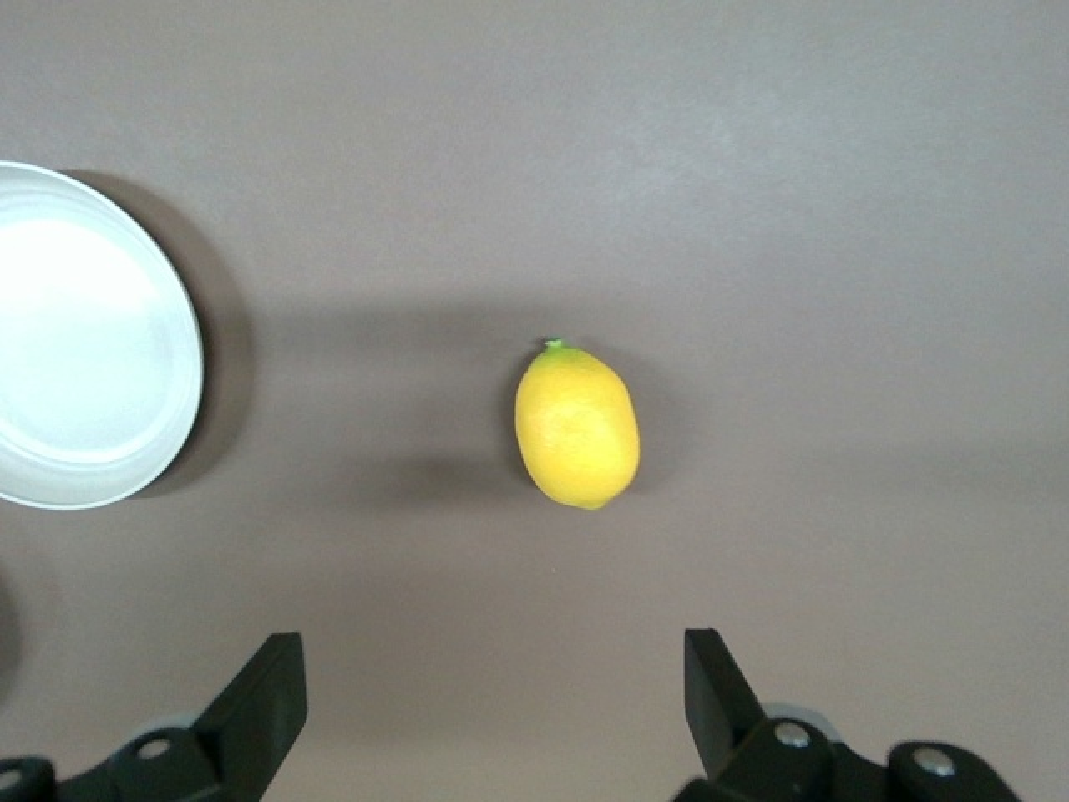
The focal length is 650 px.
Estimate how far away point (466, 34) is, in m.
0.328
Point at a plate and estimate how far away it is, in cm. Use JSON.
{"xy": [102, 355], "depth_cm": 37.8}
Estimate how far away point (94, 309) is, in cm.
37.2
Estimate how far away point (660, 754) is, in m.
0.431
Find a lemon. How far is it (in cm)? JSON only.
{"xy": [577, 426], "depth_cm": 31.6}
